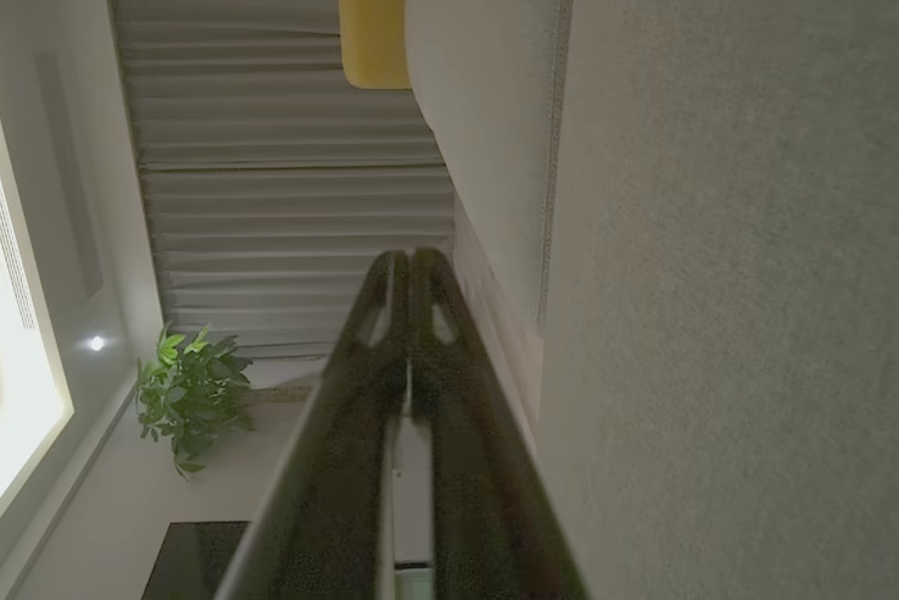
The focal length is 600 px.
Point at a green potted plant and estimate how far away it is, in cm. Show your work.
Pixel: (191, 393)
Edge pixels: (135, 403), (250, 396)
Size in pixels = sqrt((250 - 135)^2 + (403 - 396)^2) = 115 px
Physical size: about 64.6 cm
Depth = focal length * physical size / size in pixels = 600 * 64.6 / 115 = 337.0 cm
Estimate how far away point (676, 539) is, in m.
0.238
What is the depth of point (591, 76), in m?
0.338
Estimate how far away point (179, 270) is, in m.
4.047
